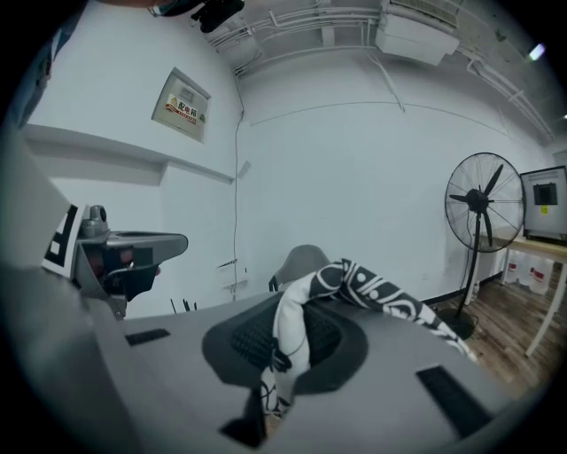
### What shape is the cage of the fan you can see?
The fan's cage is round.

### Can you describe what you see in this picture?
I see a grey work surface with a black-and-white patterned piece of fabric draped over a dark mesh-like area, in a white-walled room with a large black fan standing on the right.

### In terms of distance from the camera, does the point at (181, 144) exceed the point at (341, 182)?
No

